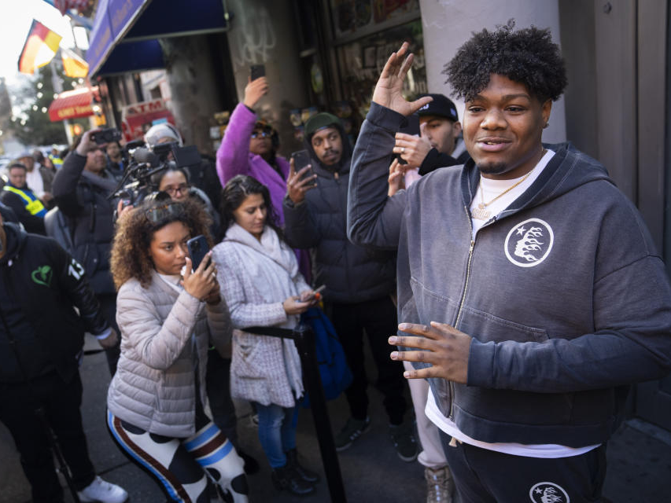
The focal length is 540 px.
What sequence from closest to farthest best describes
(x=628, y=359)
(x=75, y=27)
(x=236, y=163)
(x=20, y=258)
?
(x=628, y=359), (x=20, y=258), (x=236, y=163), (x=75, y=27)

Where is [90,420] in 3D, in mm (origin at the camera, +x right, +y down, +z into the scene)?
(-2020, 1388, 4357)

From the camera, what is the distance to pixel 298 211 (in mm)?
3070

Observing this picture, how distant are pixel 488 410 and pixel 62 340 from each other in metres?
2.47

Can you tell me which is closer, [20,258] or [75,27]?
[20,258]

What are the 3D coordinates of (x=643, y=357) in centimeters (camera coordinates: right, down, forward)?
(75, 26, 133)

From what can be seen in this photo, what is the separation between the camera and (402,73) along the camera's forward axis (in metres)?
1.78

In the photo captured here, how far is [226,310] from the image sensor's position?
271cm

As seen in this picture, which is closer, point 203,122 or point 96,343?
point 96,343

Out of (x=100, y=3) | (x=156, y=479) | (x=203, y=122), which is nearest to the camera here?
(x=156, y=479)

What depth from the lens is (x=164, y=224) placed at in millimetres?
2492

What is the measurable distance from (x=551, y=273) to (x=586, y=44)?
2.30 metres

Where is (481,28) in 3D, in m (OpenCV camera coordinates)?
(0.83, -1.28, 3.08)

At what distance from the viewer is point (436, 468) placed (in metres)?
2.78

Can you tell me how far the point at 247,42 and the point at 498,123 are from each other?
5.55 meters

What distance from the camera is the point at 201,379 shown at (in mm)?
2634

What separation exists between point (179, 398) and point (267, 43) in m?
5.11

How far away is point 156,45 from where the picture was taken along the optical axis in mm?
8111

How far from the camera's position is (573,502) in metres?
1.53

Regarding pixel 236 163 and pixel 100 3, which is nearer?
pixel 236 163

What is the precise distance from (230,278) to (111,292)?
167 centimetres

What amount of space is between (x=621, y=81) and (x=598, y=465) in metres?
2.17

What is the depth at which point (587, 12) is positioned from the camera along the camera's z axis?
10.1 ft
